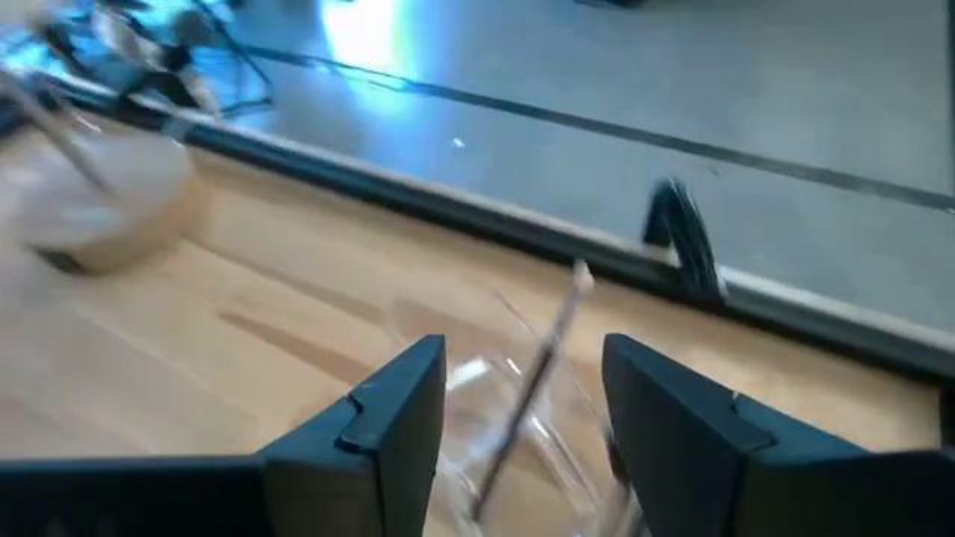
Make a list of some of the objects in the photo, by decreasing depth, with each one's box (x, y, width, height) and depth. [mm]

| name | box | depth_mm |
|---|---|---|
| black clamp | [116, 46, 84, 63] | 531 |
| round wooden block | [13, 133, 190, 141] | 395 |
| dark stirring stick | [0, 67, 109, 125] | 332 |
| black clamp | [643, 178, 81, 122] | 327 |
| clear plastic cup | [385, 276, 225, 261] | 264 |

